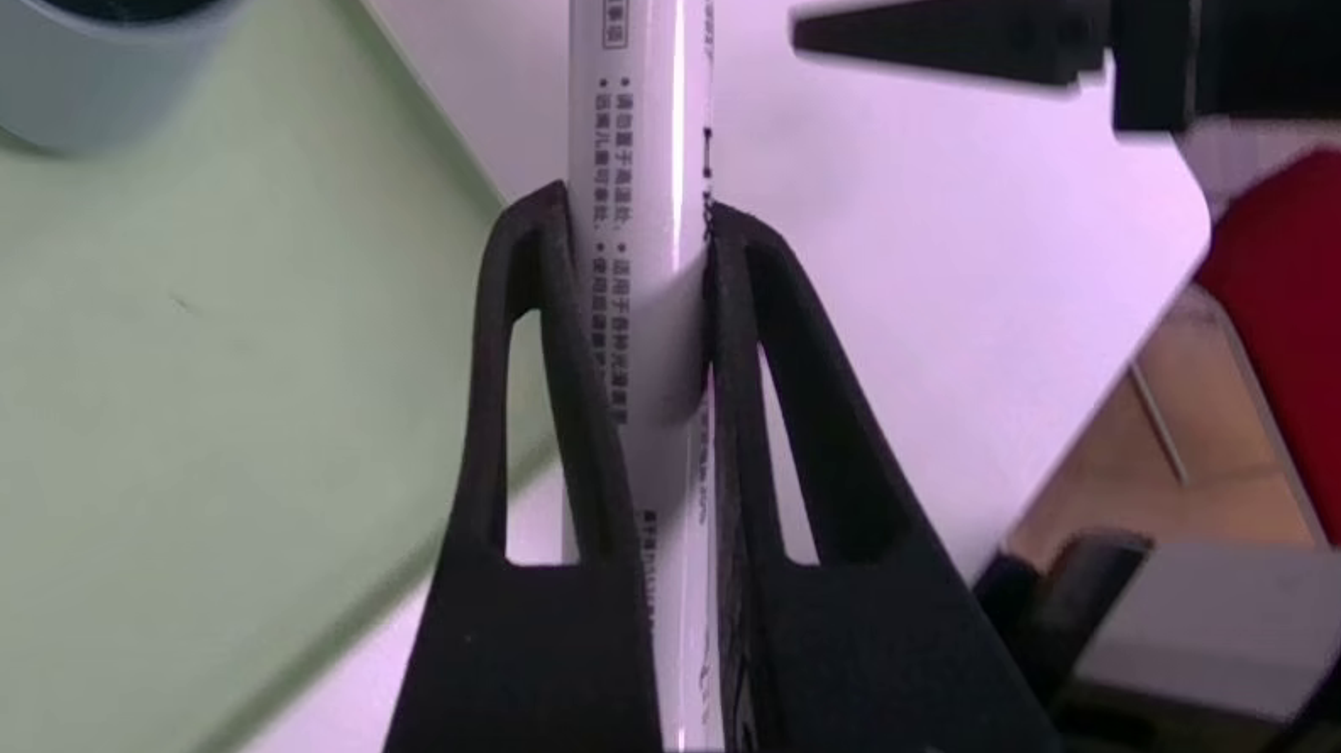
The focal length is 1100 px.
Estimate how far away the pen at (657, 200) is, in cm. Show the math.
Physical size ≈ 1.4 cm
Edge pixels: (569, 200), (707, 200)
Size in pixels = 707 - 569 = 138 px
Distance from the camera = focal length × physical size / size in pixels = 1100 × 1.4 / 138 = 11.2 cm
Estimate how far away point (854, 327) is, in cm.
46.4
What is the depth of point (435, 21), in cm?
40.2
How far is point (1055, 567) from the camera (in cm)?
46.1
